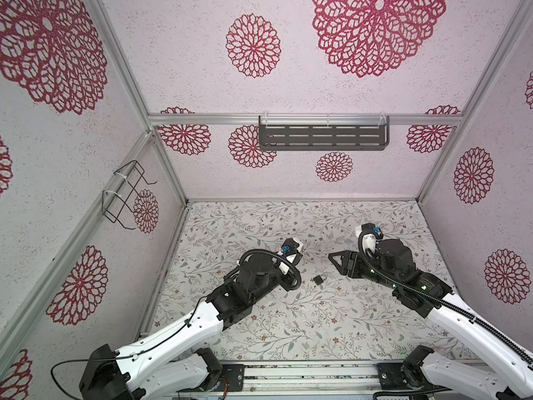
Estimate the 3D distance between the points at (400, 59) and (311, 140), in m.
0.377
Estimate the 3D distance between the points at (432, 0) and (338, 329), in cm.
102.4
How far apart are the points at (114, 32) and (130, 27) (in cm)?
5.7
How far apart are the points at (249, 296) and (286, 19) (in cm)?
78.0
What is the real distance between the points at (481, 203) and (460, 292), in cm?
35.1
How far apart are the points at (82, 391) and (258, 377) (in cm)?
46.2
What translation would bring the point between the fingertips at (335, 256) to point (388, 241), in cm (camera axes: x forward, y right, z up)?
-16.9, 9.1, 5.4
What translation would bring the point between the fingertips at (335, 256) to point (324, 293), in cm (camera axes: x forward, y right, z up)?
19.7, -0.6, -16.5
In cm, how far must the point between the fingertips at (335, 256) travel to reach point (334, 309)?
26.2
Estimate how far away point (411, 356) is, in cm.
68.1
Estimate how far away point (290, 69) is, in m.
0.832
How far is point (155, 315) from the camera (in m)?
0.879
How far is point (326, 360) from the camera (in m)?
0.791
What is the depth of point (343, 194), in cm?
127.6
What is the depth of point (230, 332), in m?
0.843
